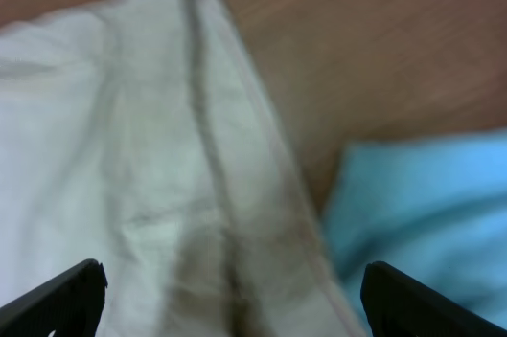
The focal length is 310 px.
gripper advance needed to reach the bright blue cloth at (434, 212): 0.060 m
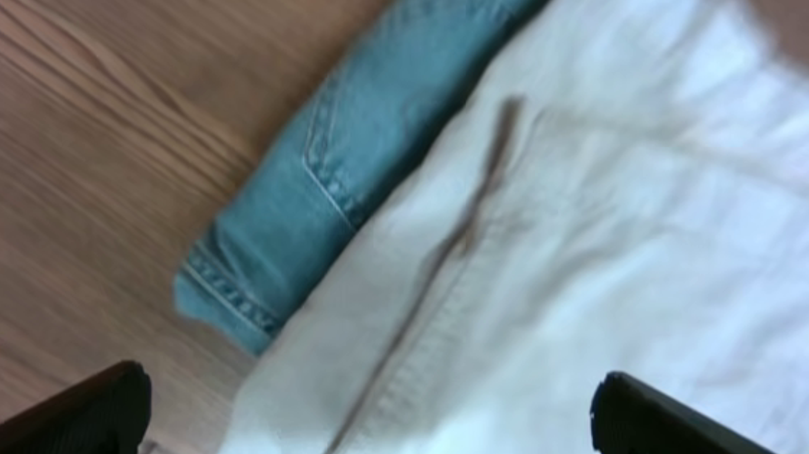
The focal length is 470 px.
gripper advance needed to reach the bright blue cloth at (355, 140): 0.118 m
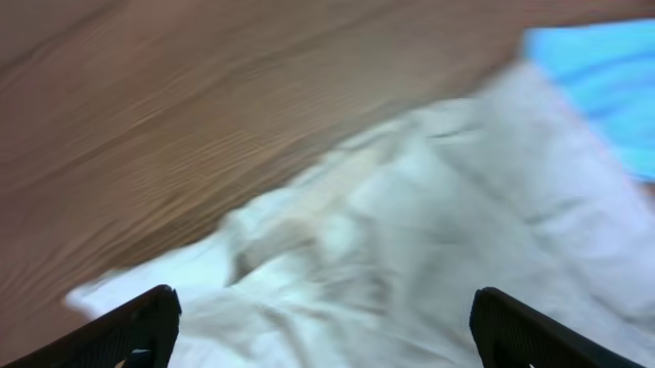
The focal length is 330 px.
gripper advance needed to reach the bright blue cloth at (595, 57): 0.215 m
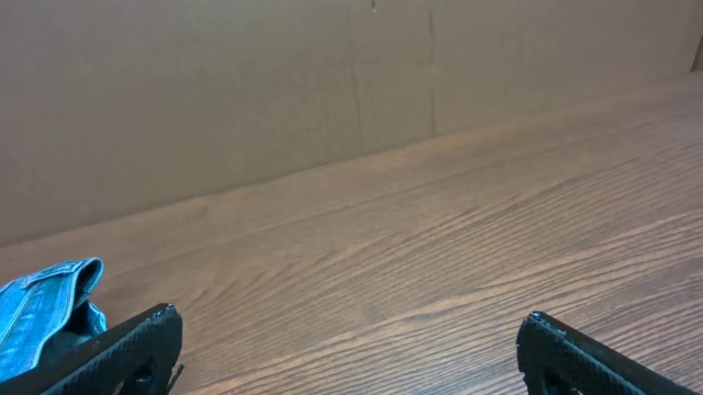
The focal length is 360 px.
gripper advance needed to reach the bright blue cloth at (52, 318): 0.124 m
